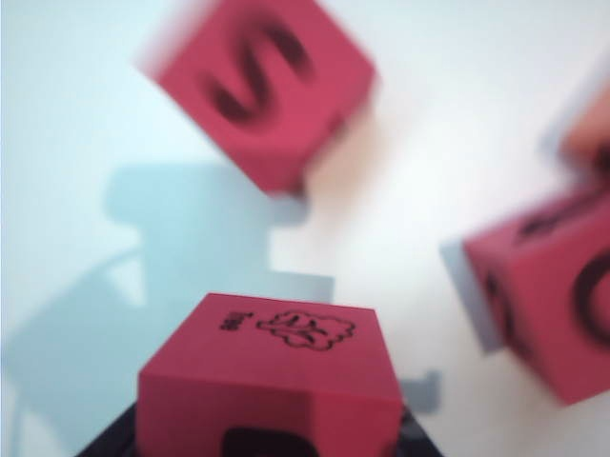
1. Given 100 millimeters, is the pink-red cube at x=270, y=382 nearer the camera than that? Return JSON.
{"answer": true}
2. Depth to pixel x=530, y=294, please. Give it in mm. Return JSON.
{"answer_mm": 131}
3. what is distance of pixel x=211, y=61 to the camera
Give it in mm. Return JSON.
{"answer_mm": 123}
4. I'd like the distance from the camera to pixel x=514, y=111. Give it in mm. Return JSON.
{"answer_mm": 169}
